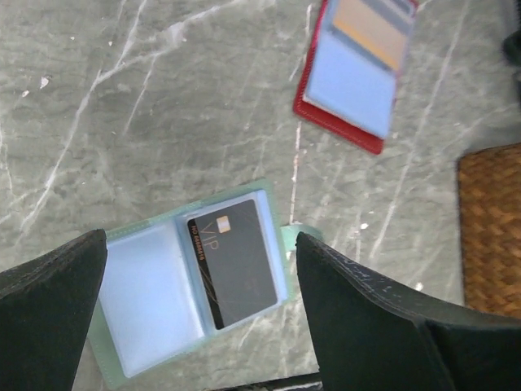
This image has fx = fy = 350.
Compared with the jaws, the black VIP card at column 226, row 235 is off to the right.
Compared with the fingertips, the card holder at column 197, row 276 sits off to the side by 0.7 cm left.
